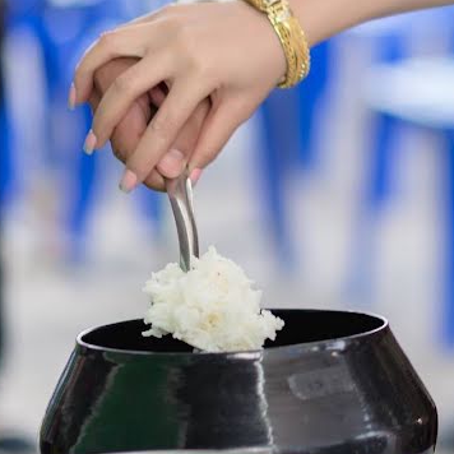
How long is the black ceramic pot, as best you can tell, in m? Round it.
approximately 0.2 metres

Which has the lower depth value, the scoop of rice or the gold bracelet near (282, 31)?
the scoop of rice

